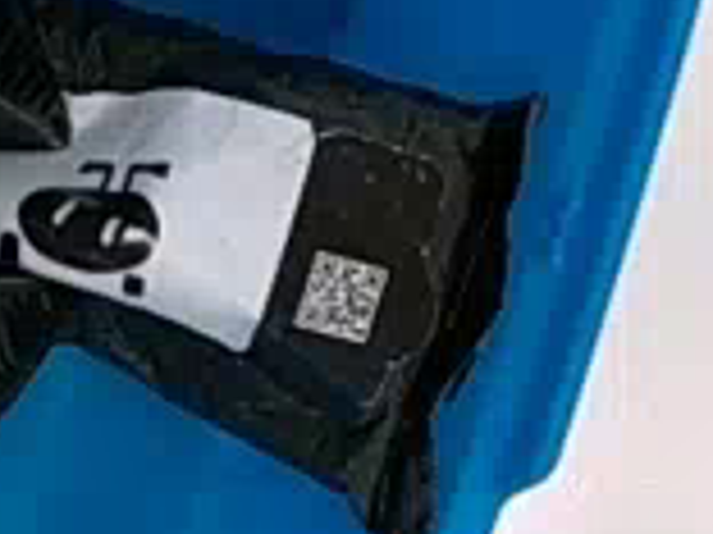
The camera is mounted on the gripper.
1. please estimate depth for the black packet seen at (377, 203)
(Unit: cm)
Roughly 19.2 cm
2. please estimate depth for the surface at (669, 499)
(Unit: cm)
Roughly 33.0 cm
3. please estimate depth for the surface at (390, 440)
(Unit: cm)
Roughly 19.9 cm
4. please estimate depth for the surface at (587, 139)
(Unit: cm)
Roughly 18.0 cm
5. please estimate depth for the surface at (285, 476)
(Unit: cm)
Roughly 22.1 cm
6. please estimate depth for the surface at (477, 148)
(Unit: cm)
Roughly 19.2 cm
